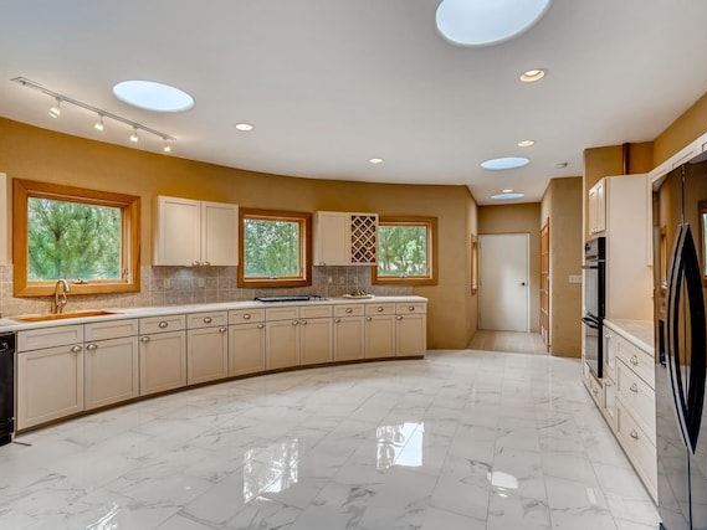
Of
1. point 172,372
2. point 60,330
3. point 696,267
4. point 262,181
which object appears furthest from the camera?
point 262,181

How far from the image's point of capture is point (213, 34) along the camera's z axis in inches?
84.0

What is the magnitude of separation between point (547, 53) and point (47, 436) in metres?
4.33

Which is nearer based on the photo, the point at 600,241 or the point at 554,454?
the point at 554,454

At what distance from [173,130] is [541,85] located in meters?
3.07

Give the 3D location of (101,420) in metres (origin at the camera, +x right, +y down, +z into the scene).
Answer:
(-2.11, 1.30, 3.33)

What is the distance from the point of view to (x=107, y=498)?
219 centimetres

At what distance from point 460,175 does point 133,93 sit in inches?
156

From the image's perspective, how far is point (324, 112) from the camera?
3.20 meters

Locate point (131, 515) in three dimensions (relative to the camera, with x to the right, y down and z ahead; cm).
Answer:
(-113, 128, 203)

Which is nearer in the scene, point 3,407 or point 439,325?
point 3,407

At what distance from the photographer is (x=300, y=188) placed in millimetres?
5511

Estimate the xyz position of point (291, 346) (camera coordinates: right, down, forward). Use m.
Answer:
(-0.76, 1.00, 4.86)

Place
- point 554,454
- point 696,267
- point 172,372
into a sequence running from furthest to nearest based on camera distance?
point 172,372, point 554,454, point 696,267

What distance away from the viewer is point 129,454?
8.84 feet

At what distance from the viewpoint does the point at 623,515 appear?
201 cm

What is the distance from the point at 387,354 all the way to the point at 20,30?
15.2 ft

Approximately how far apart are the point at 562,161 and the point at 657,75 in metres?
2.22

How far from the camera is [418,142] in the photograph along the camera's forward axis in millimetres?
3994

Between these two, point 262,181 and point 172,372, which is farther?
point 262,181

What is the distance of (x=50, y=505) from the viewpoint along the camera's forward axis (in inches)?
83.7

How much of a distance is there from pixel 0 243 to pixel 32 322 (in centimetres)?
66

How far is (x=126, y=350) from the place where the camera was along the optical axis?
3.61 m
